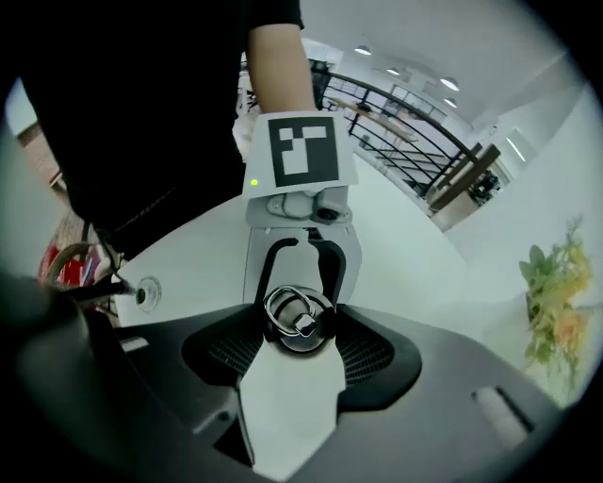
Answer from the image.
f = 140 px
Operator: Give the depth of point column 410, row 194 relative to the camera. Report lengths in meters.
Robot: 1.670 meters
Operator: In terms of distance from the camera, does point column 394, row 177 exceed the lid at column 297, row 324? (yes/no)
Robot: yes
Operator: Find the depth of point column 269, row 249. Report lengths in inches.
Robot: 5.1 inches
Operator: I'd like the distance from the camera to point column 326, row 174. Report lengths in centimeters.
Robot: 9.8 centimeters
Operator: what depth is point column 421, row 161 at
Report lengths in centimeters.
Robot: 190.3 centimeters
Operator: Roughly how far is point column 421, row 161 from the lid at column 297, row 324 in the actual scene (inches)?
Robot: 122.2 inches
